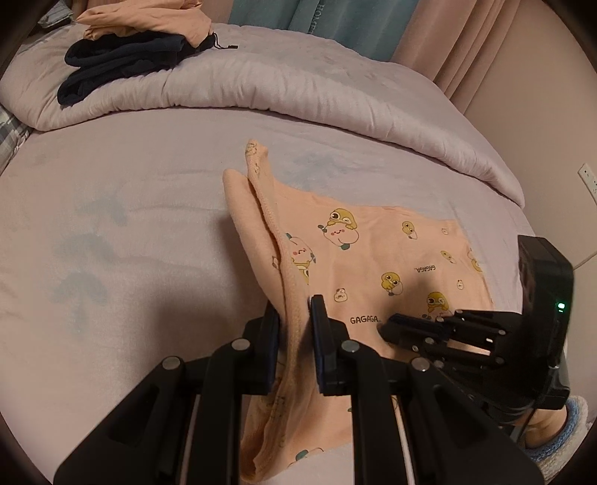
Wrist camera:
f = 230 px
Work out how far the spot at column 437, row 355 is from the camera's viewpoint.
About 11.5 cm.
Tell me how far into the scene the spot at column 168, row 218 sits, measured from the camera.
About 17.5 cm.
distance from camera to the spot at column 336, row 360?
About 7.4 cm.
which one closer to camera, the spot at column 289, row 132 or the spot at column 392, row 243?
The spot at column 392, row 243.
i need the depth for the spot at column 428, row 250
About 22.7 cm.
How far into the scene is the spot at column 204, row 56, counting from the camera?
About 25.6 cm.
